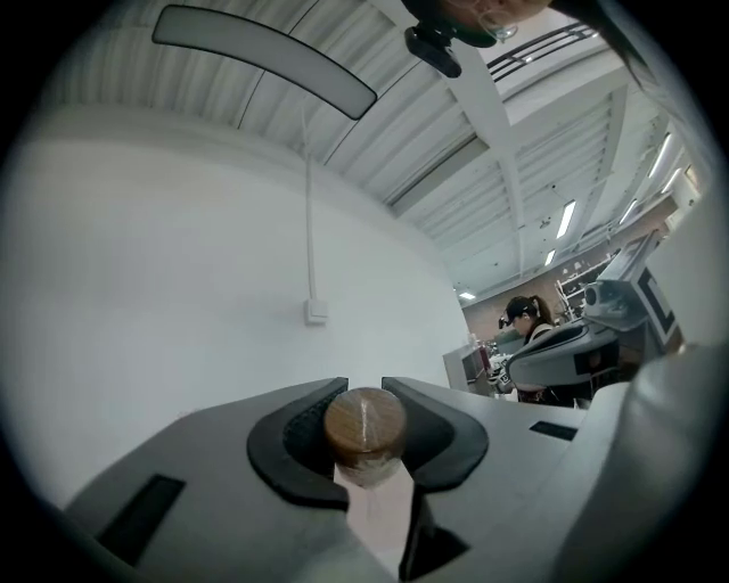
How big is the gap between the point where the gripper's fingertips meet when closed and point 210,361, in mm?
538

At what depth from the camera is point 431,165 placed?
137.0cm

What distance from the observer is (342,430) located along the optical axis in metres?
0.068

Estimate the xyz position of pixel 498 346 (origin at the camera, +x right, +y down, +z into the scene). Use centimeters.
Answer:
(293.4, 122.0, 313.8)

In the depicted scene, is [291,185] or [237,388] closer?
[237,388]

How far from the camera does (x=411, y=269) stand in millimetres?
1491

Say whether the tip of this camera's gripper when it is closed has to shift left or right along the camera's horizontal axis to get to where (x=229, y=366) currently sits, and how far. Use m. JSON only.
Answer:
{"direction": "left", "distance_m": 0.403}

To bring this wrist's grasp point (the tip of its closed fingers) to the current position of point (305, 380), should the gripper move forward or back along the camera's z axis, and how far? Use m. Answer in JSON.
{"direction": "forward", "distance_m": 0.428}

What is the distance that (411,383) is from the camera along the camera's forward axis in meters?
0.100

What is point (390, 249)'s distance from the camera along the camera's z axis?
1.361 m

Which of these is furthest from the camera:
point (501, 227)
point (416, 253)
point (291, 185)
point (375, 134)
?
point (501, 227)

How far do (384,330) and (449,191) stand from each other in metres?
1.804

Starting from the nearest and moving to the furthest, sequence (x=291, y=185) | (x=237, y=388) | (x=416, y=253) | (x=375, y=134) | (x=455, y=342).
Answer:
(x=237, y=388) → (x=291, y=185) → (x=375, y=134) → (x=455, y=342) → (x=416, y=253)

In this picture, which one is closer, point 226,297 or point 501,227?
point 226,297

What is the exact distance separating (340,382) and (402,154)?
5.687 feet

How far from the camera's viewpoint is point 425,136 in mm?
1095

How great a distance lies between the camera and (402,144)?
45.43 inches

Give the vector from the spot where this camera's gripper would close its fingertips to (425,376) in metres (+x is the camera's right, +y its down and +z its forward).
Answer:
(0.376, 0.488, 0.886)

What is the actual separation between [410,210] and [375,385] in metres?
1.635

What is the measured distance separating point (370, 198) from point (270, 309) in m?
1.447

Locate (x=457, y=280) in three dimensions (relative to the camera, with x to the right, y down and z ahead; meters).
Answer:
(2.475, -0.290, 4.284)

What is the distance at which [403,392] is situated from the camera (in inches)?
3.59

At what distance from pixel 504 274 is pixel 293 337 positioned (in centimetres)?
604.4

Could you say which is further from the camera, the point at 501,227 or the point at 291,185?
the point at 501,227

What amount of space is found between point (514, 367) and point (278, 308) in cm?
64.5

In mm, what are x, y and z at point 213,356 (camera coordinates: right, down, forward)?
(-434, 188, 381)

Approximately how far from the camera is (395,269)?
128.1 cm
